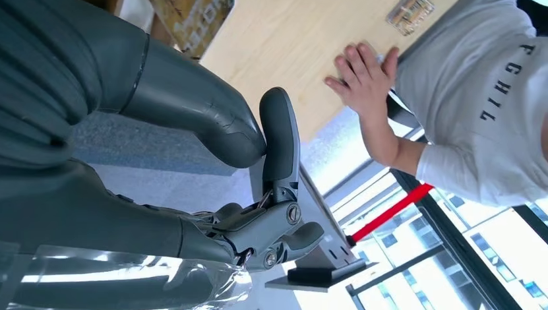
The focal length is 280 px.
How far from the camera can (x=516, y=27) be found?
73.9cm

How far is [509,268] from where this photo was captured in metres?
2.766

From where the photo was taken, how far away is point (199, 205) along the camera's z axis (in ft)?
7.592

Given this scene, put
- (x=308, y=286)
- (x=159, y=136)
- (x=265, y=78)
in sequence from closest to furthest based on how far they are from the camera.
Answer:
1. (x=265, y=78)
2. (x=308, y=286)
3. (x=159, y=136)

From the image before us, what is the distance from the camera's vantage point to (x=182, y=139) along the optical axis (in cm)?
160.3

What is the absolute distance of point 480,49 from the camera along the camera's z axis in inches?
28.84

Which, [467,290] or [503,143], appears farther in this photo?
[467,290]

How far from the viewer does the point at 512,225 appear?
9.357ft

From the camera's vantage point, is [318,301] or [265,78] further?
[318,301]

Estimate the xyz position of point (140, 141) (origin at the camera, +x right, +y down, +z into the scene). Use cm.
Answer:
(-69.7, -7.1, 147.4)

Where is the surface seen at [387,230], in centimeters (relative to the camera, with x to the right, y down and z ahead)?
(146.5, 97.7, 365.9)

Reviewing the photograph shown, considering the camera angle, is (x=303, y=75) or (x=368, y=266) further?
(x=368, y=266)

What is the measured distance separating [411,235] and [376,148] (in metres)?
3.245

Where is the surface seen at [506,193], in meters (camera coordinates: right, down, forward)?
(0.537, 0.089, 0.652)

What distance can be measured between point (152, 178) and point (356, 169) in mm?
2475

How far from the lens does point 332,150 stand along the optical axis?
2743 mm

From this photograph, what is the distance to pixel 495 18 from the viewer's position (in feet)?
2.450

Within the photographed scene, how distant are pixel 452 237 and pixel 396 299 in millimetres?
1014

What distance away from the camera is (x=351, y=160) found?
3179mm

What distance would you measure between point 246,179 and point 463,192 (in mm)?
1799

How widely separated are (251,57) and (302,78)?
0.118 metres

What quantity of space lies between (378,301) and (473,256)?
1236 mm

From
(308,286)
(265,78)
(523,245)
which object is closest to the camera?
(265,78)
